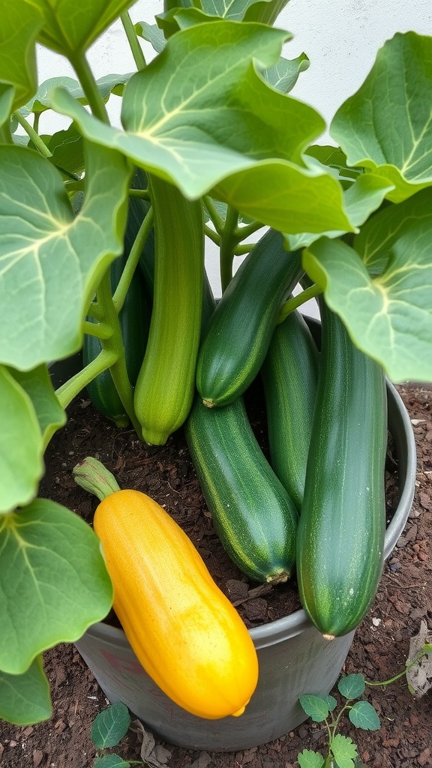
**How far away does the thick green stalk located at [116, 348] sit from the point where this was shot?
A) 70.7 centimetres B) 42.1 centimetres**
A) 70.7 centimetres

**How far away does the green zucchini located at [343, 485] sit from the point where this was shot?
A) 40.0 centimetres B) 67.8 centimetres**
B) 67.8 centimetres

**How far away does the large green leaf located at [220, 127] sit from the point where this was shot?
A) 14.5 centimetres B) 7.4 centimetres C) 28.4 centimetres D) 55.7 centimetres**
D) 55.7 centimetres

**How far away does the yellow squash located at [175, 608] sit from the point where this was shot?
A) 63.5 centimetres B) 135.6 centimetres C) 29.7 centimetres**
A) 63.5 centimetres

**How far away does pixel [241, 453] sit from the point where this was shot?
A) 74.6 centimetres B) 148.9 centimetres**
A) 74.6 centimetres

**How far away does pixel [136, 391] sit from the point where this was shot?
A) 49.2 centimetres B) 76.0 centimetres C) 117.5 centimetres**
B) 76.0 centimetres

